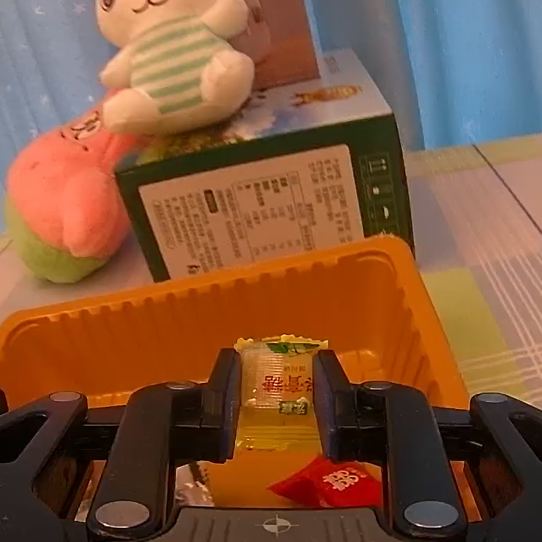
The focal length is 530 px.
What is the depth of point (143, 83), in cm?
36.2
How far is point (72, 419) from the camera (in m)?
0.083
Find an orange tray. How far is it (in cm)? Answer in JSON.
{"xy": [361, 297], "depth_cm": 30.9}
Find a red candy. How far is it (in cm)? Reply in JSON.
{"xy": [322, 484], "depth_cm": 22.3}
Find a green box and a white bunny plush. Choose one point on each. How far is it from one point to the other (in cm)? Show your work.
Green box: pixel (306, 170), depth ≈ 35.6 cm
White bunny plush: pixel (169, 1), depth ≈ 34.6 cm
Gap across the image ≈ 15.6 cm
Depth gap = 35.6 − 34.6 = 1.0 cm
Straight-line distance = √(gap across the image² + depth gap²) = √(15.6² + 1.0²) = 15.6 cm
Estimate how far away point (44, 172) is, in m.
0.456
